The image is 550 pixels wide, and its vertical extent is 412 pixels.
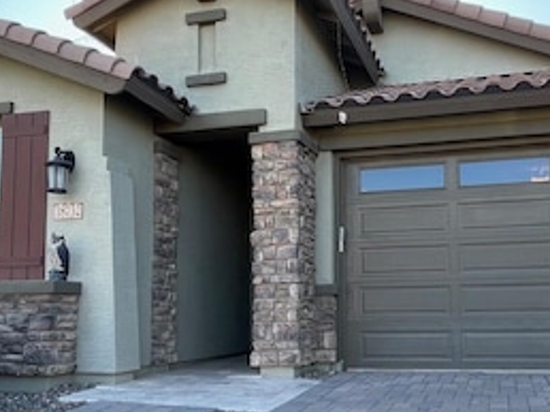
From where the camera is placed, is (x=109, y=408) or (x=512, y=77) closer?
(x=109, y=408)

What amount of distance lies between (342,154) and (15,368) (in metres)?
4.20

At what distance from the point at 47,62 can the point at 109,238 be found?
1.85 metres

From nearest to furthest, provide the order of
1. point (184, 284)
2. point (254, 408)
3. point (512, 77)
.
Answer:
point (254, 408), point (512, 77), point (184, 284)

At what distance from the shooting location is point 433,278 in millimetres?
7071

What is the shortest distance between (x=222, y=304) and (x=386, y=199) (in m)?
3.07

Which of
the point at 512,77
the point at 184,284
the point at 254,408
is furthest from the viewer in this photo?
the point at 184,284

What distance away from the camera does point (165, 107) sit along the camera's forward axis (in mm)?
7333

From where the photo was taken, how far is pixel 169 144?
8017mm

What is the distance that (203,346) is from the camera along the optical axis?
853 centimetres

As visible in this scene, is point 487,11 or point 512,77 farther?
point 487,11

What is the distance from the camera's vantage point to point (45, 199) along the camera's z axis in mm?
6815

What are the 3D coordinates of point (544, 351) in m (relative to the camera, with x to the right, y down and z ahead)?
(3.03, 1.62, 6.51)

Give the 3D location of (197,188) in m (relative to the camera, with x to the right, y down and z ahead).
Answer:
(-0.98, -0.20, 8.67)

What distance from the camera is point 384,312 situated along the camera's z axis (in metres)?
7.26

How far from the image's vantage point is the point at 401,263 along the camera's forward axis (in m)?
7.25

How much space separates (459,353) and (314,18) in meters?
4.45

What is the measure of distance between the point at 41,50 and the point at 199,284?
340cm

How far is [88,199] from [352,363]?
11.3ft

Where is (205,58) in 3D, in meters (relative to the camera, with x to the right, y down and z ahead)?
(-0.77, -1.74, 7.90)

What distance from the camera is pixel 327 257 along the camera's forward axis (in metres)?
7.46

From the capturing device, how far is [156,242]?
7622 millimetres
